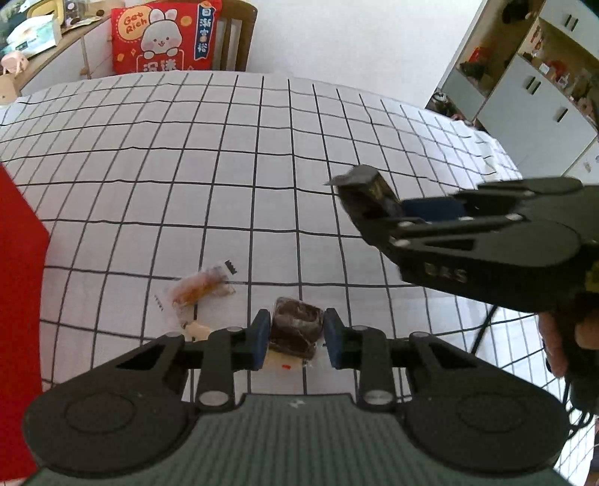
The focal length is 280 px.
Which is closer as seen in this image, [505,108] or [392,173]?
[392,173]

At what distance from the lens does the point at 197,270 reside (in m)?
0.197

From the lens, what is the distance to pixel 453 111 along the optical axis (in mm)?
2062

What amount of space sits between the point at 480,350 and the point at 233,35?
38.95 inches

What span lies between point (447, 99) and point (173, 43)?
2.522 meters

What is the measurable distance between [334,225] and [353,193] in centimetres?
7.1

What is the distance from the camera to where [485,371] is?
0.202 ft

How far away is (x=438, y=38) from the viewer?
2.496 feet

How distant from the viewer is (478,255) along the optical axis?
0.274ft

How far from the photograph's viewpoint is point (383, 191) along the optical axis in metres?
0.176

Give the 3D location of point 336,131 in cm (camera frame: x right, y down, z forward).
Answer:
(4.7, -14.5, 31.9)

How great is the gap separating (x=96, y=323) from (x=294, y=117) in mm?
301

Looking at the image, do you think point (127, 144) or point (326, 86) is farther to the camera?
point (326, 86)

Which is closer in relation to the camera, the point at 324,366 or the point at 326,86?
the point at 324,366

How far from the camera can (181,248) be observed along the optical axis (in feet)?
0.670

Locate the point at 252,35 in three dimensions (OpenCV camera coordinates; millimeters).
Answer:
(-159, -739, 750)

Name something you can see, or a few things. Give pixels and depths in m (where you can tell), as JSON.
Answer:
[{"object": "checked tablecloth", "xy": [262, 157], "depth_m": 0.269}, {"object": "brown wrapped snack", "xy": [296, 329]}, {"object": "red box", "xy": [19, 299]}, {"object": "pale stick snack", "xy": [197, 331], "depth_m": 0.177}]

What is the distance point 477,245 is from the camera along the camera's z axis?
0.090 metres
